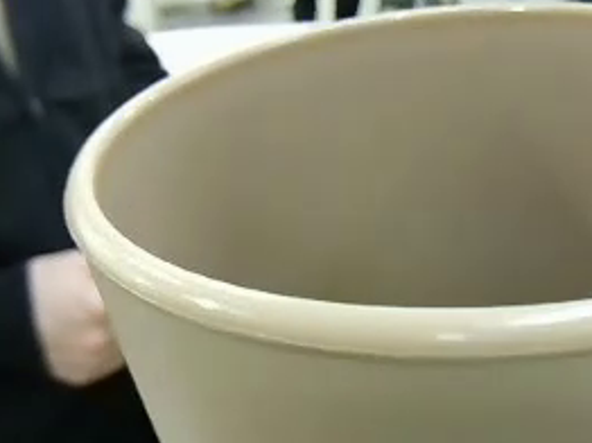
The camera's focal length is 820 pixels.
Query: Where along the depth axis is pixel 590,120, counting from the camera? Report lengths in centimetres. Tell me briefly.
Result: Measured from the camera, pixel 590,120 is 11.1 centimetres away.
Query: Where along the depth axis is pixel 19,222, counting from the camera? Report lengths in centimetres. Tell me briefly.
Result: Measured from the camera, pixel 19,222 is 56.8 centimetres away.
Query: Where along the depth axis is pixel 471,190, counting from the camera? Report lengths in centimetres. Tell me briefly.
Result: Measured from the camera, pixel 471,190 is 12.0 centimetres away.
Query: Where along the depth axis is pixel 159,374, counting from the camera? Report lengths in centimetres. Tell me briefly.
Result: Measured from the camera, pixel 159,374 is 6.5 centimetres away.
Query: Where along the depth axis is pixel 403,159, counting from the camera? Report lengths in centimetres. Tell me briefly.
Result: Measured from the camera, pixel 403,159 is 11.7 centimetres away.
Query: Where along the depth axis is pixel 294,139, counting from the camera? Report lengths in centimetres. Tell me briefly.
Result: Measured from the camera, pixel 294,139 is 11.0 centimetres away.
